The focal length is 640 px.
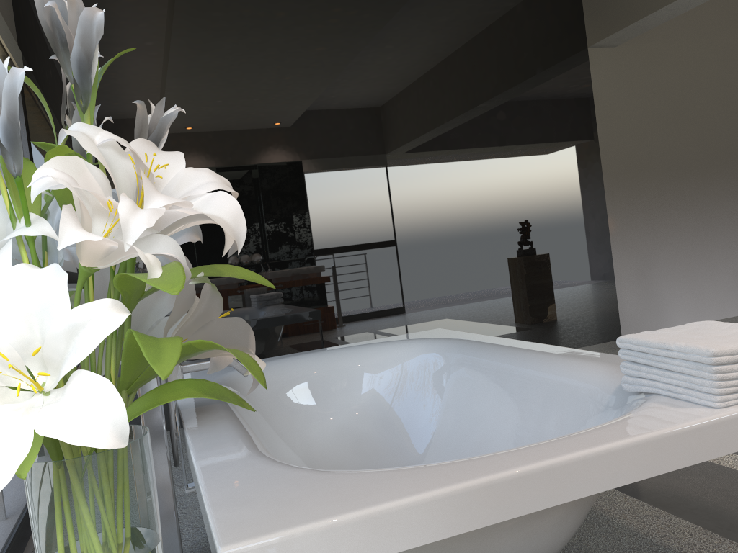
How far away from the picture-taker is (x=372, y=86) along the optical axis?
4400mm

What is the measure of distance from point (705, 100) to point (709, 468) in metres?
4.10

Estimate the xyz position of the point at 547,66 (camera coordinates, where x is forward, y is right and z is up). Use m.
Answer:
(4.88, 1.36, 1.55)

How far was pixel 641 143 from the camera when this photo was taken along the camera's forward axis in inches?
203

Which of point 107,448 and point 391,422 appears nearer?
point 107,448

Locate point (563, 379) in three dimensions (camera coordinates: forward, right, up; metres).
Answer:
(2.00, 0.61, -0.34)

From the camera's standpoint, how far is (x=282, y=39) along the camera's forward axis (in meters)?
4.20

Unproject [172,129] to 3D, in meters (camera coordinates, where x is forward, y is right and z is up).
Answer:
(3.96, -1.22, 0.87)

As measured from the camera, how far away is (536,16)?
4.86 m

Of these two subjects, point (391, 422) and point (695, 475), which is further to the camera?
point (391, 422)

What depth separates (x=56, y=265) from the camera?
2.05 feet

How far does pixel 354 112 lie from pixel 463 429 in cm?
257

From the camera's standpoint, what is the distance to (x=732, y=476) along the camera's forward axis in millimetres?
2210

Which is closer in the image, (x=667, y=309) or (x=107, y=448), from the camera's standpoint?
(x=107, y=448)

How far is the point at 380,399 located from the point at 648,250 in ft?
10.8

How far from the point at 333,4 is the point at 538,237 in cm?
223

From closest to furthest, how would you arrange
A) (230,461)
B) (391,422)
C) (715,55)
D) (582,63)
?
1. (230,461)
2. (391,422)
3. (582,63)
4. (715,55)

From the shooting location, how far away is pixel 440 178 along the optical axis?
4.56 metres

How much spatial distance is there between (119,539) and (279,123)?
12.2ft

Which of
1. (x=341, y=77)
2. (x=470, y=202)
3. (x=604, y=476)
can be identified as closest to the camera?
(x=604, y=476)

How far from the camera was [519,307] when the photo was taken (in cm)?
476

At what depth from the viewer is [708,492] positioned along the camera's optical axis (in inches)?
82.8

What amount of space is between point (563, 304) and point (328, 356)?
261 cm
